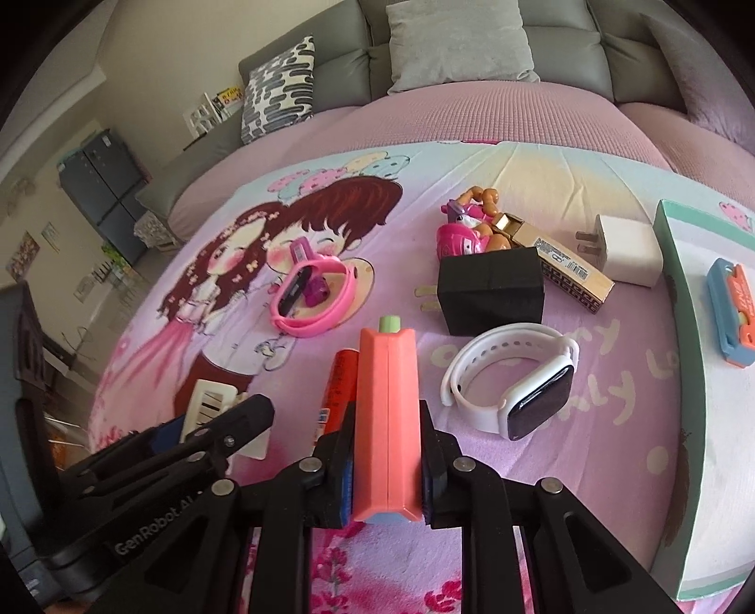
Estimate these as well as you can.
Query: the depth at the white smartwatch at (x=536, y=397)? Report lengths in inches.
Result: I'd estimate 3.9 inches.
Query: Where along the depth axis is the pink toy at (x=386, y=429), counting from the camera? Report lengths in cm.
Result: The camera is 8.6 centimetres from the pink toy at (x=386, y=429).
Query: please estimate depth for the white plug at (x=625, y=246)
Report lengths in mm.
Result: 119 millimetres.
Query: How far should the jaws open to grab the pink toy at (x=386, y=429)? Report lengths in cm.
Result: Maybe 2.0 centimetres.
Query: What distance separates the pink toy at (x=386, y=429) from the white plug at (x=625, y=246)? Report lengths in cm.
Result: About 16.5 centimetres, straight-line.
